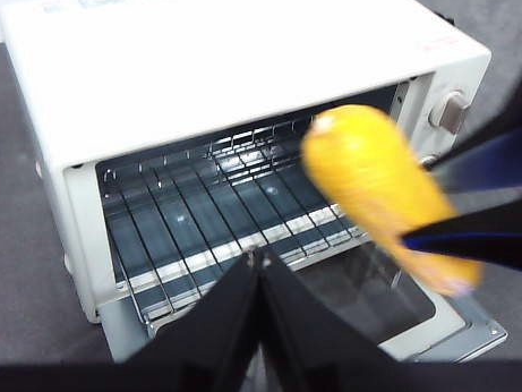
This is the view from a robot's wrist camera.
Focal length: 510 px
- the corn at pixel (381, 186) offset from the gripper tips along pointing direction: 0.124 m
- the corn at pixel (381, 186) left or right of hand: right
